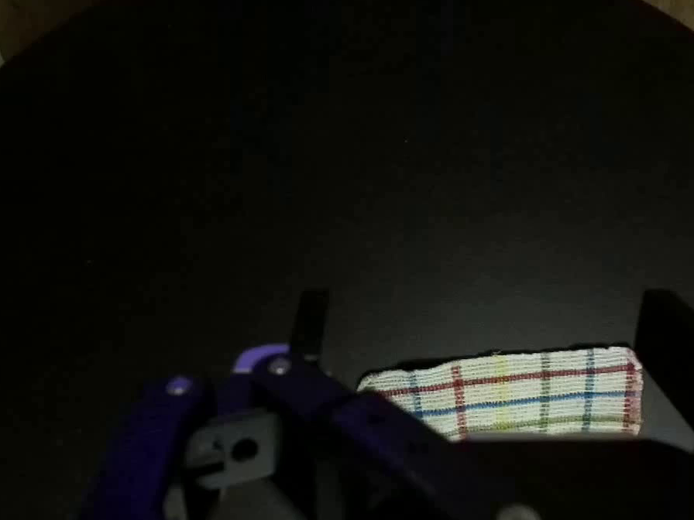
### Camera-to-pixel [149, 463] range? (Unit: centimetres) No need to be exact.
9 cm or so.

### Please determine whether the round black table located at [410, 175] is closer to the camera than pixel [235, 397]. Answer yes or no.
no

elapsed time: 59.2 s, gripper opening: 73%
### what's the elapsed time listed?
the elapsed time is 59.2 s.

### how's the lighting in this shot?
pretty dim and dark

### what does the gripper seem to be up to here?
it looks like it's handling or folding some fabric on a dark surface.

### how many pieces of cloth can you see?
there's just one piece of cloth.

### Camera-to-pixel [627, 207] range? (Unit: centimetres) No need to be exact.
Pixel [627, 207] sits about 49 cm away.

